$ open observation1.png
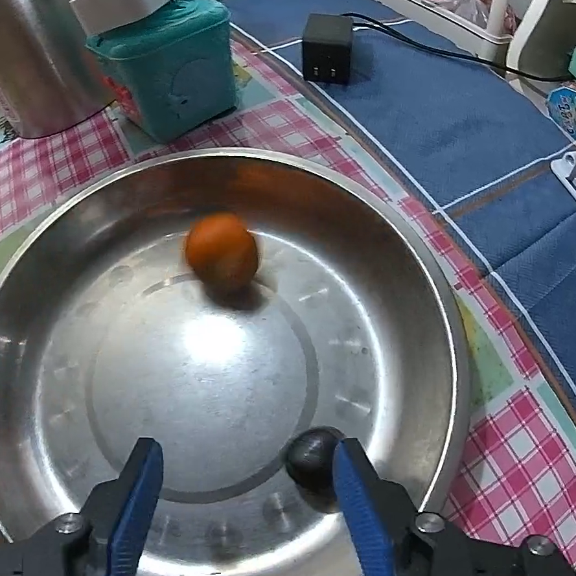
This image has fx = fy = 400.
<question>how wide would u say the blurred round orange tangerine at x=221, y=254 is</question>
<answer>~1.4 inches</answer>
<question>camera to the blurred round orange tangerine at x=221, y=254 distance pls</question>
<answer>~7.2 inches</answer>
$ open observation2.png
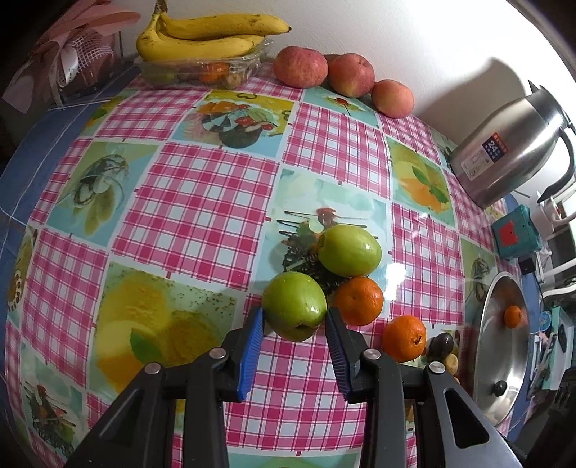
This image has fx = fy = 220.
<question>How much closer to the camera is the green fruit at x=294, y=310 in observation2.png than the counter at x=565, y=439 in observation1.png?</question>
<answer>1.3 inches</answer>
